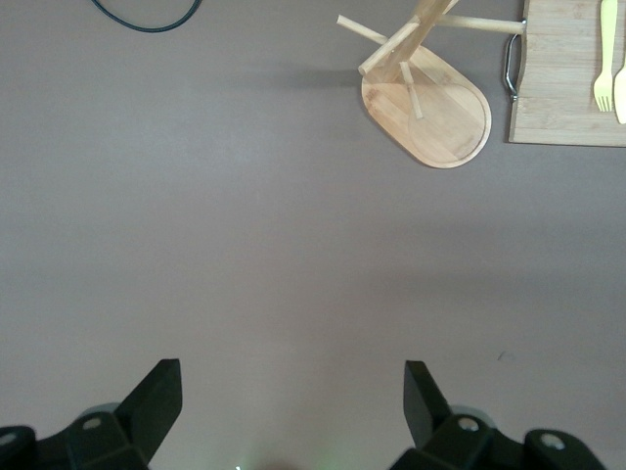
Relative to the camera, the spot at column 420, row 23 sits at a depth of 14.1 inches.
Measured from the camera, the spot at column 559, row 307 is 25.0 inches away.
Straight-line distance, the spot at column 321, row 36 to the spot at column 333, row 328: 18.5 inches.
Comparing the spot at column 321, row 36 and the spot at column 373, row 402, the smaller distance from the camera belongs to the spot at column 321, row 36.
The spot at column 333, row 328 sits 25.7 inches from the camera.
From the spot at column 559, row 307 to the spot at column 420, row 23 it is 20.7 inches.
